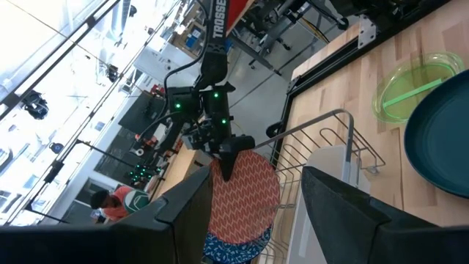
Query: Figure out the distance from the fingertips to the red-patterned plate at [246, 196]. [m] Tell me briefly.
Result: The red-patterned plate sits 0.415 meters from the gripper's fingertips.
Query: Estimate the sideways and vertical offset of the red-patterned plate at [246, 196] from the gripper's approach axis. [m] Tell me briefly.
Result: You'd move 0.010 meters to the right and 0.244 meters down.
